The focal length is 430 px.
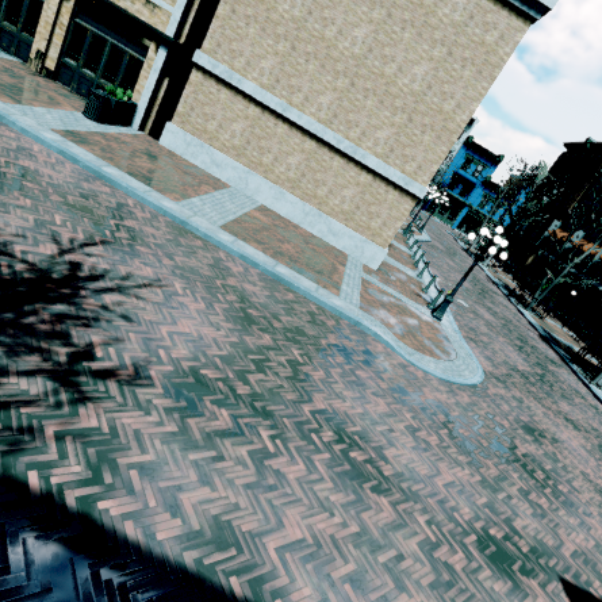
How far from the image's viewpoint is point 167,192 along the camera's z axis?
39.1 feet

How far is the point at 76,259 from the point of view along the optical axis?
727 cm

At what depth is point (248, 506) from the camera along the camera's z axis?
486 cm

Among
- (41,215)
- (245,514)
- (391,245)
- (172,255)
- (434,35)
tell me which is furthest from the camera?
(391,245)

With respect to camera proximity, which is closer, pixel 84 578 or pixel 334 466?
pixel 84 578

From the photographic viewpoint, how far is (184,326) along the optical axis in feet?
23.5

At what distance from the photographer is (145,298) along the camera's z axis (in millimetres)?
7304

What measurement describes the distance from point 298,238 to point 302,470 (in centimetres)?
993

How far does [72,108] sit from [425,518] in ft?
50.2

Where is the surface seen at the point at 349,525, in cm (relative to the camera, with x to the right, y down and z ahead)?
(60, 274, 535)

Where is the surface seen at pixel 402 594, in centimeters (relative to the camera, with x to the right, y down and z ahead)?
(114, 327, 488)

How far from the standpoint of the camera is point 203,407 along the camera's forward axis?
582 centimetres

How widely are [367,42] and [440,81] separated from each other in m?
2.74

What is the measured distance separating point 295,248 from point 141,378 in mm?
8522

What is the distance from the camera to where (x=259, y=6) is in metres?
14.1

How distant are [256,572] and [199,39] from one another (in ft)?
57.0

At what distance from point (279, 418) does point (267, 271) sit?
16.7 feet

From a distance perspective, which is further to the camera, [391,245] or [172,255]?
[391,245]

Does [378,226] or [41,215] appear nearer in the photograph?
[41,215]

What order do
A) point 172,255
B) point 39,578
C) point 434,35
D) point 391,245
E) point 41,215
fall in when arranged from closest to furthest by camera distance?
point 39,578, point 41,215, point 172,255, point 434,35, point 391,245

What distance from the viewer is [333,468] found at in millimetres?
6064

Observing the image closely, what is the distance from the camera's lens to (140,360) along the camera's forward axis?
5980 millimetres

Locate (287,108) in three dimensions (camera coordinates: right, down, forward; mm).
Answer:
(-453, -6713, 14957)
